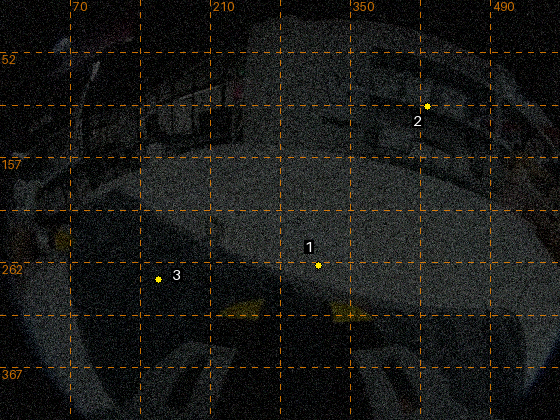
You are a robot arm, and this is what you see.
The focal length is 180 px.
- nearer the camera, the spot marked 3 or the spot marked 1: the spot marked 3
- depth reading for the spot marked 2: 43.0 inches
